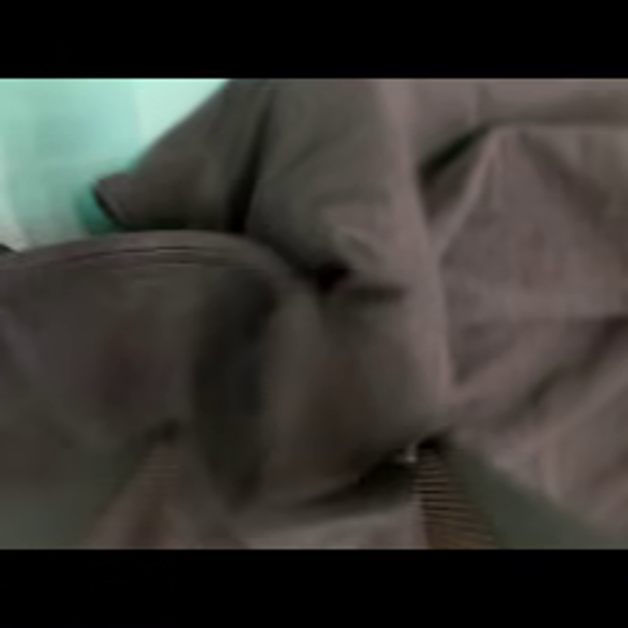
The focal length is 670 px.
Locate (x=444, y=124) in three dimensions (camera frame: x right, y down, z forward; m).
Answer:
(0.076, -0.101, 0.339)

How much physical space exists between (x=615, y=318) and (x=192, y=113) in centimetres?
27.9

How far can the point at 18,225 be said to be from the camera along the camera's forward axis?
0.781 feet

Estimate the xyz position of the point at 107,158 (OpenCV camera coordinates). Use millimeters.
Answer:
(-69, -63, 253)

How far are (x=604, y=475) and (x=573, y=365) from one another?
73 mm

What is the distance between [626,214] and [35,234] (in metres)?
0.325

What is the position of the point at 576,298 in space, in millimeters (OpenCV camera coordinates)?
(162, -15, 385)

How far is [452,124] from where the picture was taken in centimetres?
34.2

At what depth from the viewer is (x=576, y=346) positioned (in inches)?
15.40

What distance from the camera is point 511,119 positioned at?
35.7 centimetres

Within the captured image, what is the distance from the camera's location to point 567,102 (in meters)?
0.376

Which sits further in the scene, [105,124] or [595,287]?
[595,287]

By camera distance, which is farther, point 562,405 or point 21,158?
point 562,405

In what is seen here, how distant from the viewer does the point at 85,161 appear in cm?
24.9

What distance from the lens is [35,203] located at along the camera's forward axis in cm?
24.1

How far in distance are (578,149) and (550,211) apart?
0.038 metres

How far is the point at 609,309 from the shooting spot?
0.398 meters

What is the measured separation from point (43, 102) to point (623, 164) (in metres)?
0.315

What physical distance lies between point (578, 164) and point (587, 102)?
0.129ft

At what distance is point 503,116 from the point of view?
0.354 m
